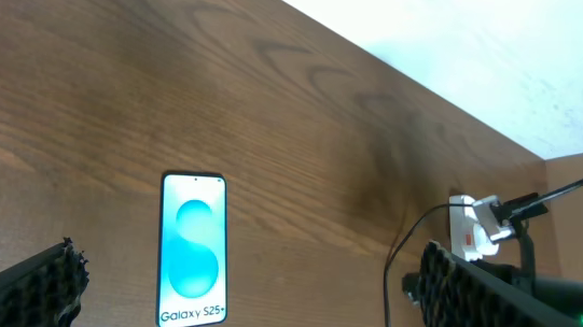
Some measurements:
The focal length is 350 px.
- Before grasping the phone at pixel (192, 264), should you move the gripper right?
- No
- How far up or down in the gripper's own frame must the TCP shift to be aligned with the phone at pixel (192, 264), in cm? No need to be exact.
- Go 20 centimeters down.
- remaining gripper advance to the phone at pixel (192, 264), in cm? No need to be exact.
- That'd be 21 centimeters.
